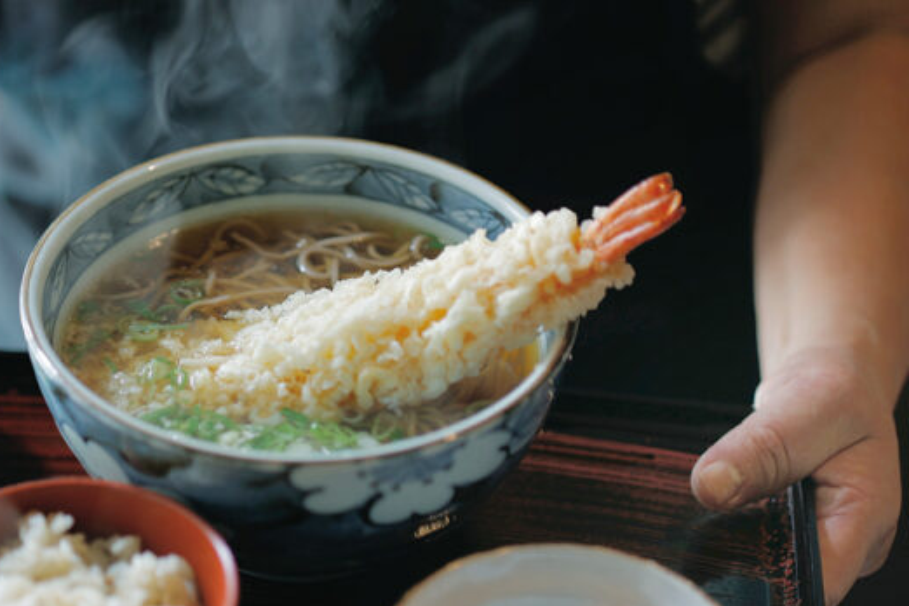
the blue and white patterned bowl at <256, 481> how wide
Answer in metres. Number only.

0.165

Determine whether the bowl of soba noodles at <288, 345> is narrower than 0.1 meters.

No

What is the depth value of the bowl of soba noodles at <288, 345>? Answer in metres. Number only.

0.653

